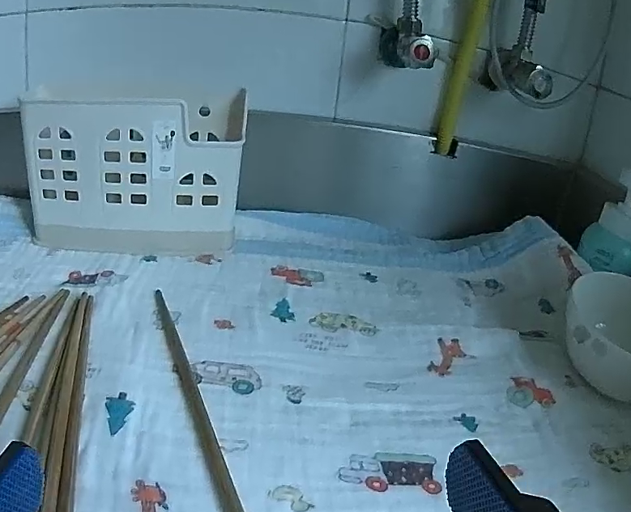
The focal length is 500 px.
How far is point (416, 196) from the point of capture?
54.0cm

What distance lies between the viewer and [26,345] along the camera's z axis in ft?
0.950

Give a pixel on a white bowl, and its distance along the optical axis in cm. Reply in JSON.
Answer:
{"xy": [630, 333], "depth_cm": 37.5}

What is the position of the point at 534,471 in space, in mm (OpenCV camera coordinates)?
(138, 126, 263)

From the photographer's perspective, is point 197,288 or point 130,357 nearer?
point 130,357

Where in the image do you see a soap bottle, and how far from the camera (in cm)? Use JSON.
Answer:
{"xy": [615, 237], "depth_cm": 41.7}

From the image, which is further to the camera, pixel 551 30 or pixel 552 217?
pixel 552 217

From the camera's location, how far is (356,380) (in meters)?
0.319

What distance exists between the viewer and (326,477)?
0.797 ft

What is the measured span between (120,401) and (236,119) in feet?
0.865

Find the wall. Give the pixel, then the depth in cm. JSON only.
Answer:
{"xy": [134, 55], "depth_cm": 45.5}

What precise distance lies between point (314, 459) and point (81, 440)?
127 mm

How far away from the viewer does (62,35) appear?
0.431 m

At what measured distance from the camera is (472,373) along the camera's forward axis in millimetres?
342

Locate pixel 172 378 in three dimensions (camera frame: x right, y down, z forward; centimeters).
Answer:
(-8.7, 7.5, 29.1)

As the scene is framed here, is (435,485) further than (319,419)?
No

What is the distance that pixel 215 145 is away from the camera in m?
0.394

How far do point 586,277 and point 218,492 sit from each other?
341mm

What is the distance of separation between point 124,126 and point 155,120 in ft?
0.083

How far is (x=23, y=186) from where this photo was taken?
0.471m
